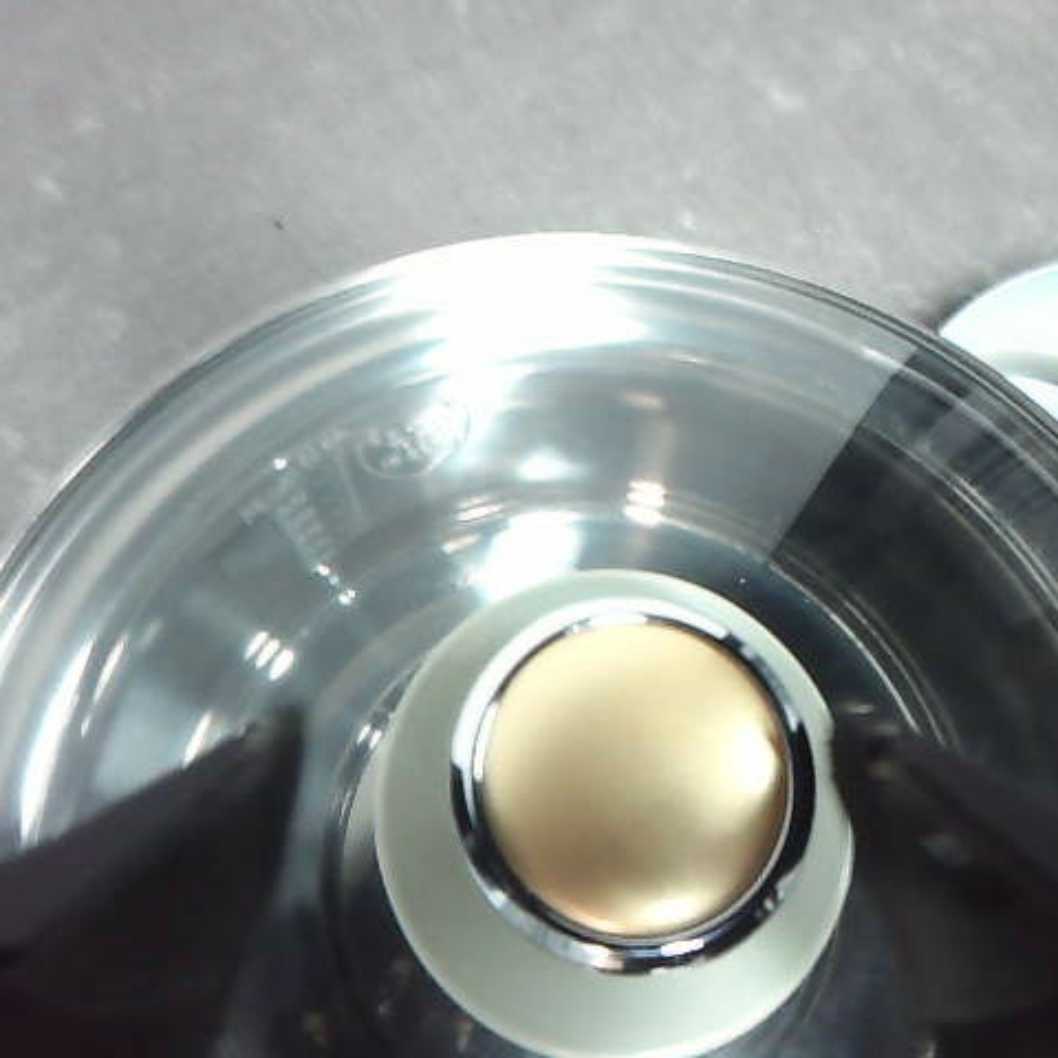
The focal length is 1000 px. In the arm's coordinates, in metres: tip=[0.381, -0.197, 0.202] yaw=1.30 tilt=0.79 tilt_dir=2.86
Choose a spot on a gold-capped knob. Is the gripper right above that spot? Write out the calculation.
Gold-capped knob: at (627, 772)
Going straight down, the gripper lands at: (571, 732)
Offset right in the image ≈ 0.008 m
Offset up in the image ≈ -0.005 m
Image right, in the arm's axes = (cos(yaw), sin(yaw)) = (cos(1.30), sin(1.30)) = (0.267, 0.964)
Image up, in the arm's axes = (-sin(yaw), cos(yaw)) = (-0.964, 0.267)
Move = offset right × image right + offset up × image up = 0.008 × (0.267, 0.964) + (-0.005) × (-0.964, 0.267) = (0.007, 0.006) m
New position = tip + move = (0.381, -0.197) + (0.007, 0.006) = (0.388, -0.191) m
Length of the move = √(0.007² + 0.006²) = 0.009 m
Lined up (within 0.02 m)? 0.009 < 0.02, so yes
